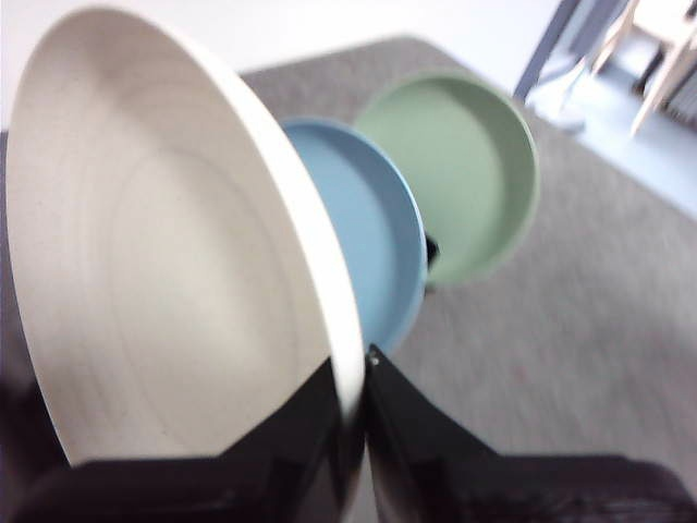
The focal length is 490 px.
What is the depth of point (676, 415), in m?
0.485
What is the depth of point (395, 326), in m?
0.341
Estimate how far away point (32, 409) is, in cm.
32.2
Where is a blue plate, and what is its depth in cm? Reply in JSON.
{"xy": [364, 191], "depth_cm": 36.0}
